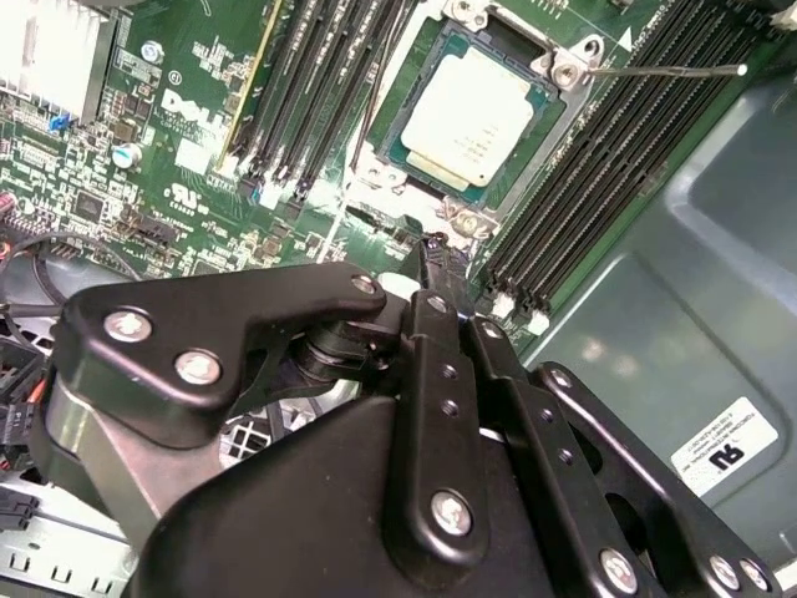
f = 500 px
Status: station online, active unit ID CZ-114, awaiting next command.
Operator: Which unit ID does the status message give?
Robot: The active unit ID is CZ-114.
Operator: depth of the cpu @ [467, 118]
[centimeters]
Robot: 19.4
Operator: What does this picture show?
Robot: A black robotic gripper reaches over a green Dell computer motherboard with an exposed processor and rows of memory slots.
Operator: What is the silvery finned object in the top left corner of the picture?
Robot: It is a heatsink.
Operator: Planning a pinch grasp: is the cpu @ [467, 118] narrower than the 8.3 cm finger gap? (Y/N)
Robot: Y
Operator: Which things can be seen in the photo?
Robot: A black gripper, a green circuit board, a processor, memory slots, a heatsink, some cables and a grey metal panel with a white label are in view.
